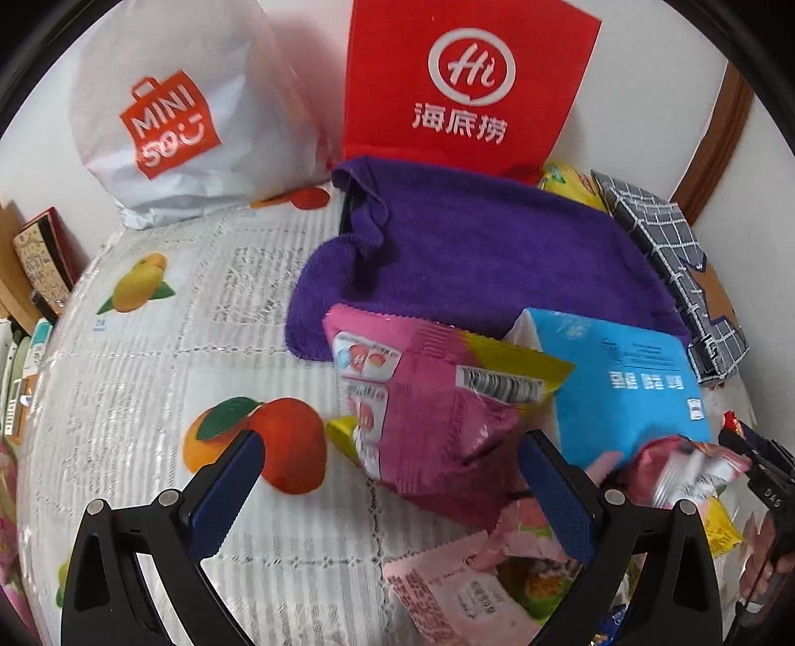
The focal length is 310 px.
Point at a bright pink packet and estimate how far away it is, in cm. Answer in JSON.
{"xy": [437, 398], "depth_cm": 10.5}
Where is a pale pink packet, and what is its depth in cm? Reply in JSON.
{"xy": [456, 604], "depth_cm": 10.4}
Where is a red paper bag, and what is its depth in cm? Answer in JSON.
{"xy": [415, 106], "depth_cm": 22.3}
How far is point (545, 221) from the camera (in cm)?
29.7
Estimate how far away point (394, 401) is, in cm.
10.7
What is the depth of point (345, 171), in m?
0.242
